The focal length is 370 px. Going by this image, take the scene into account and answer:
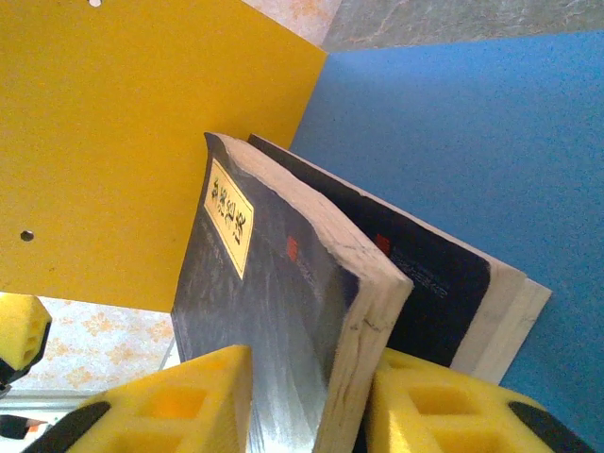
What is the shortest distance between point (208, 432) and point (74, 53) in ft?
0.654

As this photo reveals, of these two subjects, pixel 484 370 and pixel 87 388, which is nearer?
pixel 484 370

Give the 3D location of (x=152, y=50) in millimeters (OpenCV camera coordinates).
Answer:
(-82, -92, 195)

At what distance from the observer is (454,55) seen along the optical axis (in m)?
0.147

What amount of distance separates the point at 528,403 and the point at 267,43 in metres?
0.217

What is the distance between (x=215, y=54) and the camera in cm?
20.9

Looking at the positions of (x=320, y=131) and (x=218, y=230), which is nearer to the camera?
(x=218, y=230)

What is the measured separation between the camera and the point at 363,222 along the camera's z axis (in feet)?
0.371

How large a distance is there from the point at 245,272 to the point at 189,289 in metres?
0.101

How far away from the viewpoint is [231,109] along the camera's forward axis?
0.731 ft

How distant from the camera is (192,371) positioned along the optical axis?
0.075 m

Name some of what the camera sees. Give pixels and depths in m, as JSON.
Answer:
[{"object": "book", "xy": [274, 283], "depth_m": 0.099}]

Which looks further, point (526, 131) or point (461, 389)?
point (526, 131)

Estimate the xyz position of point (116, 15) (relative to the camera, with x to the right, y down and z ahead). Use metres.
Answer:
(-0.095, -0.105, 0.184)

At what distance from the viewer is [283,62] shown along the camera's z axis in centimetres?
22.6

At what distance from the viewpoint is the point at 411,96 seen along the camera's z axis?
163 millimetres

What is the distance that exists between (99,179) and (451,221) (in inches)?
7.31

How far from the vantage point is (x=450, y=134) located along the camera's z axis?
0.457ft
